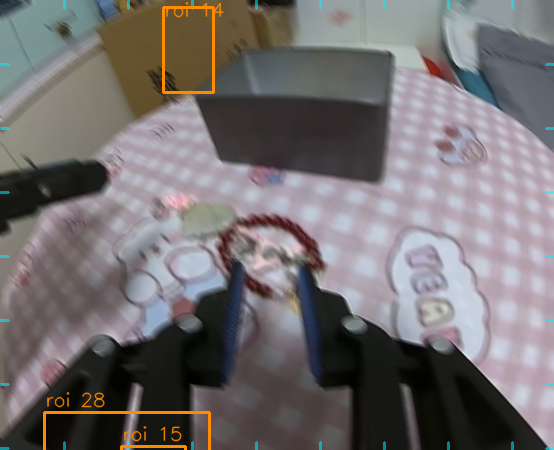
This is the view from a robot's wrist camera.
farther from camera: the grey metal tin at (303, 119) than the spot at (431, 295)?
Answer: Yep
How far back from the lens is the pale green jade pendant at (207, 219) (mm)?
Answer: 206 millimetres
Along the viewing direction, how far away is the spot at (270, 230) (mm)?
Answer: 190 millimetres
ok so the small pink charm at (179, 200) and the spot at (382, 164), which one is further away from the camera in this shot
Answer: The small pink charm at (179, 200)
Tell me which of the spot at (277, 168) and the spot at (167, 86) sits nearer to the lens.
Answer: The spot at (277, 168)
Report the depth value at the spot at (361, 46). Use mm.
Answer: 1108 millimetres
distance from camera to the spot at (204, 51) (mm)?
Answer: 687 millimetres
